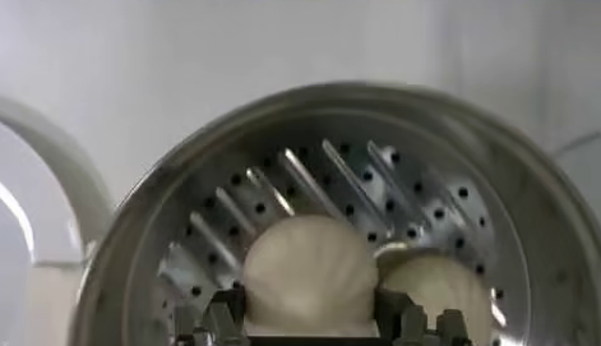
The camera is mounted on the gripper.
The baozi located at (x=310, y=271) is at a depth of 0.221 metres.
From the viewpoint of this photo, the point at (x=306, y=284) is 0.217 metres away.
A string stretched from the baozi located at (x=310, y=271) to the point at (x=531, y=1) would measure 0.405 metres.
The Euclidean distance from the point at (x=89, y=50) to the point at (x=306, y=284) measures 0.331 metres.
